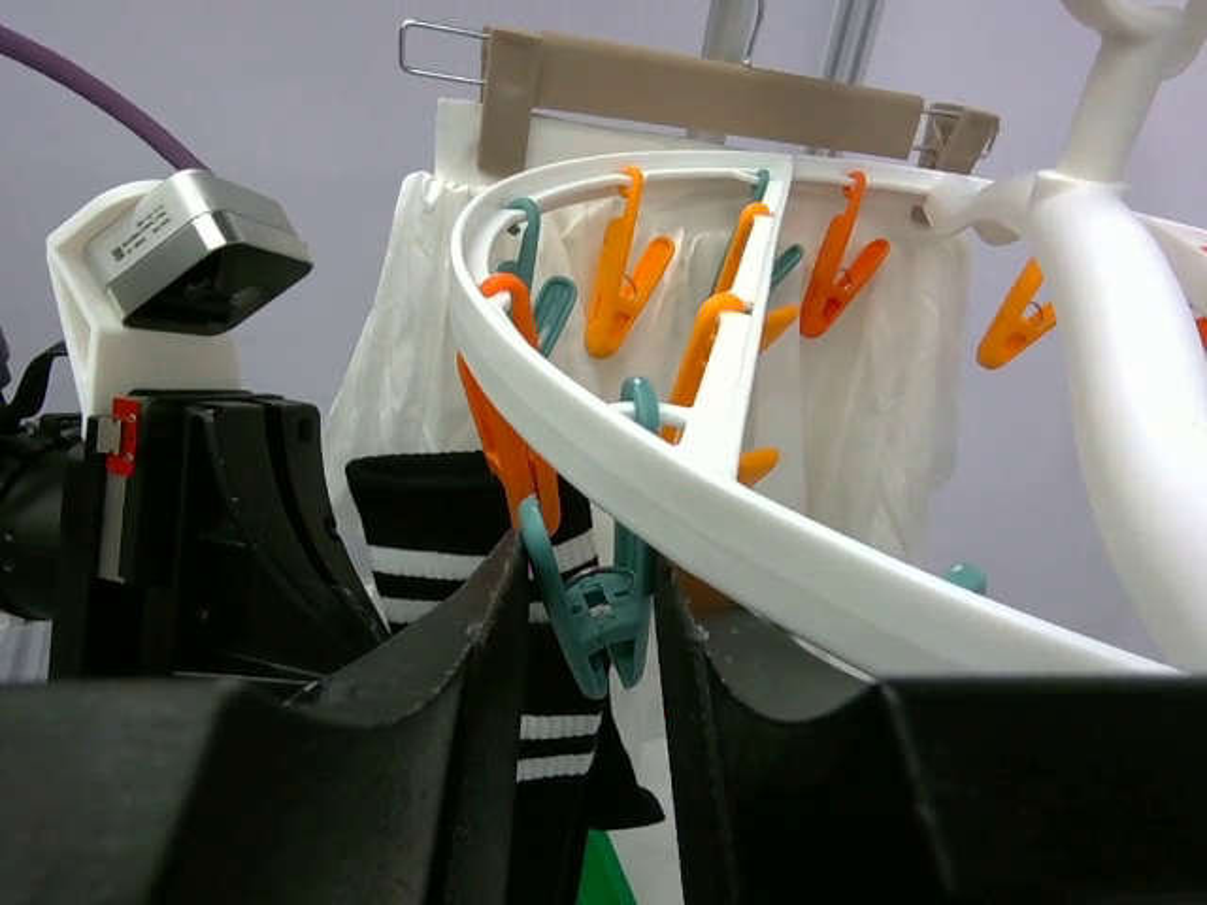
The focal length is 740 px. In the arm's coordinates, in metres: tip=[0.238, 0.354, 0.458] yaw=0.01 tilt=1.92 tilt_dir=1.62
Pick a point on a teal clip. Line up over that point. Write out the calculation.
Teal clip: at (596, 611)
Where the gripper would land: (591, 557)
Error right in the image ≈ 0.003 m
Error up in the image ≈ -0.006 m
Image right, in the arm's axes = (cos(yaw), sin(yaw)) = (cos(0.01), sin(0.01)) = (1.000, 0.010)
Image up, in the arm's axes = (-sin(yaw), cos(yaw)) = (-0.010, 1.000)
Move = error right × image right + error up × image up = 0.003 × (1.000, 0.010) + (-0.006) × (-0.010, 1.000) = (0.003, -0.006) m
Goal = tip + move = (0.238, 0.354) + (0.003, -0.006) = (0.241, 0.348) m
Distance to move = √(0.003² + (-0.006)²) = 0.007 m
Lined up to begin with (within 0.02 m)? 0.007 < 0.02, so yes
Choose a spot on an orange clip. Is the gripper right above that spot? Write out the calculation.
Orange clip: at (617, 293)
Where the gripper would land: (591, 557)
Error right in the image ≈ 0.011 m
Error up in the image ≈ 0.183 m
Image right, in the arm's axes = (cos(yaw), sin(yaw)) = (cos(0.01), sin(0.01)) = (1.000, 0.010)
Image up, in the arm's axes = (-sin(yaw), cos(yaw)) = (-0.010, 1.000)
Move = error right × image right + error up × image up = 0.011 × (1.000, 0.010) + 0.183 × (-0.010, 1.000) = (0.009, 0.183) m
Goal = tip + move = (0.238, 0.354) + (0.009, 0.183) = (0.247, 0.537) m
Distance to move = √(0.009² + 0.183²) = 0.183 m
Lined up (within 0.02 m)? 0.183 ≥ 0.02, so no
